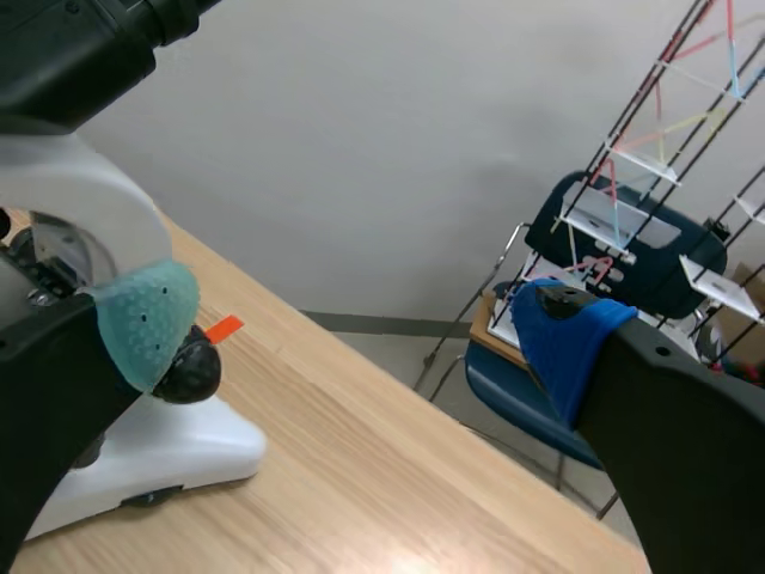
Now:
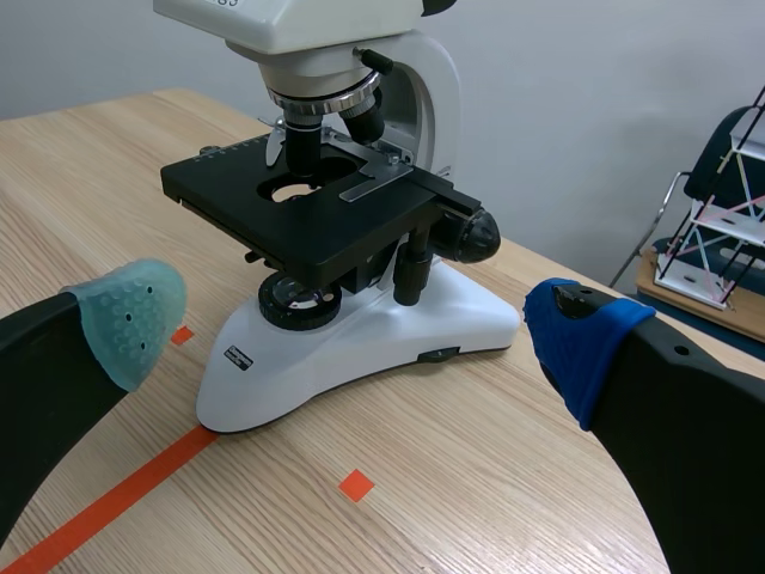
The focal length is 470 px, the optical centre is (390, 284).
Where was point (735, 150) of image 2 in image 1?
[563, 216]
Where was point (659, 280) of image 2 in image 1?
[491, 328]
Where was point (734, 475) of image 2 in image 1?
on the gripper
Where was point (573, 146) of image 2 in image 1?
[429, 181]
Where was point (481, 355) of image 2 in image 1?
[216, 487]
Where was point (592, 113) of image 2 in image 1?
[449, 151]
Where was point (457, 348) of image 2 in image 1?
[179, 486]
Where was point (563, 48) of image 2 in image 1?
[423, 84]
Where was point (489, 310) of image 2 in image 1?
[224, 440]
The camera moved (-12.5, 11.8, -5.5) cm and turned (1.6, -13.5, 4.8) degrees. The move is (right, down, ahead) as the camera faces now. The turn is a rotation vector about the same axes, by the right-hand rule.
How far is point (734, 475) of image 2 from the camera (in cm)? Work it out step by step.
Match in image 1: it moves with the camera, so can't triangulate
Depth: about 6.4 cm
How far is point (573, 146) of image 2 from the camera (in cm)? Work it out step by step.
Match in image 1: (429, 181)
Lens distortion: small
Corrected for the turn = (429, 181) rotated by (-1.6, 13.5, -4.8) degrees = (535, 182)
Shift in x = 535 - 573 = -38 px
Pixels from centre = 535 - 390 = 145 px
Depth = (focal length * move right - pixels from centre * move ahead) / shift = (470 * (-12.5) - 145 * (-5.5)) / (-38) = (-5875 - (-797.5)) / (-38) = -5077.5 / (-38) = 133.6 cm
